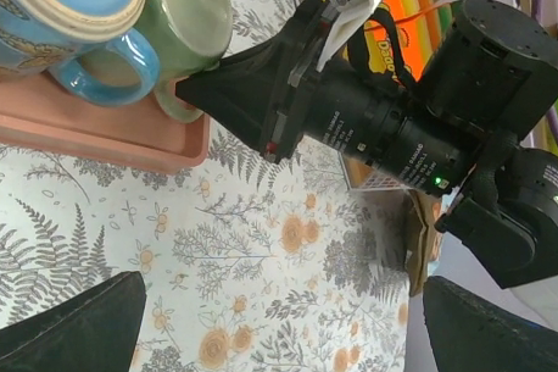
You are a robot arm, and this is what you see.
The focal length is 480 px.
[request] Want the blue butterfly mug at (x=7, y=3) farther from the image centre? Push it from which side, right or left?
[reply] Right
[request] After giving the photo a quarter turn to the right, is the gripper above or below the blue butterfly mug at (x=7, y=3)?
[reply] Below
